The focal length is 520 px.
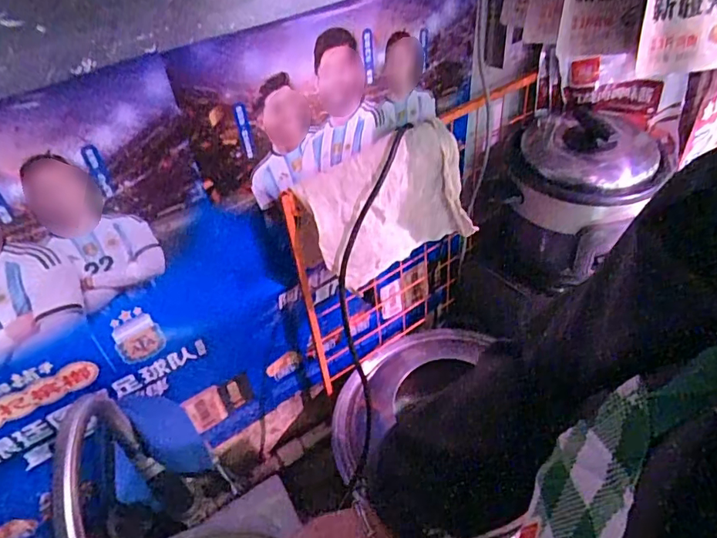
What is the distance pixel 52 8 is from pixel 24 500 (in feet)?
1.857

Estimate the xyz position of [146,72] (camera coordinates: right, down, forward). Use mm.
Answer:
(-190, -177, 464)

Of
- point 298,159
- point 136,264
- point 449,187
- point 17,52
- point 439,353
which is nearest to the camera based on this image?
point 17,52

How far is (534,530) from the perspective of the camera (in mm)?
314

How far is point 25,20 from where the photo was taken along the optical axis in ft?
1.295

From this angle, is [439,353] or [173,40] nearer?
[173,40]

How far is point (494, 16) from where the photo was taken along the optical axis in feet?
2.094

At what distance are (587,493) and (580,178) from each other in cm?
50.9

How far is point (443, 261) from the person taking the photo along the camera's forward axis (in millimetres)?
860

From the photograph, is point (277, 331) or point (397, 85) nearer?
point (397, 85)

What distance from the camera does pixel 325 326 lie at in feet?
2.566

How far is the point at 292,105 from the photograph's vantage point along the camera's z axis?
570mm

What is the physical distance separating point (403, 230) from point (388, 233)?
33 millimetres

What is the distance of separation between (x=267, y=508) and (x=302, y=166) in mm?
539

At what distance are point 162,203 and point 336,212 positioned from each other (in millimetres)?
199

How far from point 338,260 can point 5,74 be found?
374 millimetres

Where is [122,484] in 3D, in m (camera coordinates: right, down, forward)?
(-0.269, 0.246, 0.589)

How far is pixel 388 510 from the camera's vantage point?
66.8 cm

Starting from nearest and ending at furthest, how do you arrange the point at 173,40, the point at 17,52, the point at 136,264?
1. the point at 17,52
2. the point at 173,40
3. the point at 136,264

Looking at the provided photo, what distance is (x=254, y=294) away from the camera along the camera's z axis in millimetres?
674

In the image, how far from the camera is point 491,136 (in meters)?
0.770

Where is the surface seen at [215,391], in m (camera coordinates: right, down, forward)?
(-0.204, 0.174, 0.734)

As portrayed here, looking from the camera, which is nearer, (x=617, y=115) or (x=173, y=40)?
(x=173, y=40)
